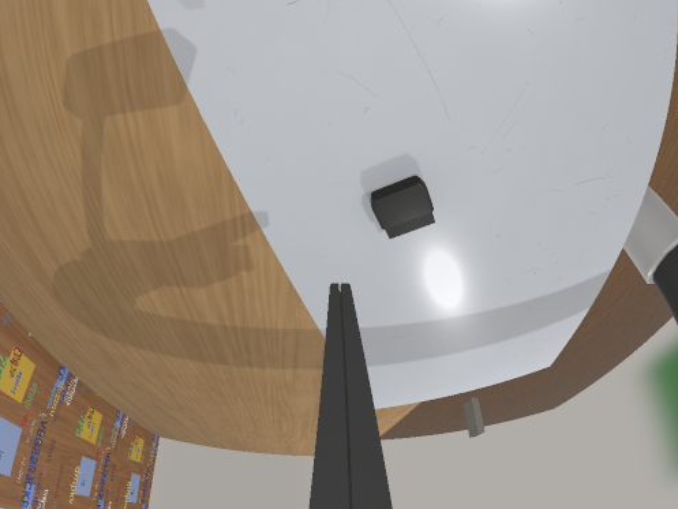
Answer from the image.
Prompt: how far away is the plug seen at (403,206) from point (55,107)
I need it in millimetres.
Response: approximately 230 millimetres

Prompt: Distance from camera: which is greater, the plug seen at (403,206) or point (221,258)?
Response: point (221,258)

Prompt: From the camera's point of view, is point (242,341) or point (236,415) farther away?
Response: point (236,415)

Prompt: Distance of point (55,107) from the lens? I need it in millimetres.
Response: approximately 126 millimetres

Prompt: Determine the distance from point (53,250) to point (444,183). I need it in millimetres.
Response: approximately 337 millimetres

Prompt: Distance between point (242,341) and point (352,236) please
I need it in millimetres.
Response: approximately 186 millimetres

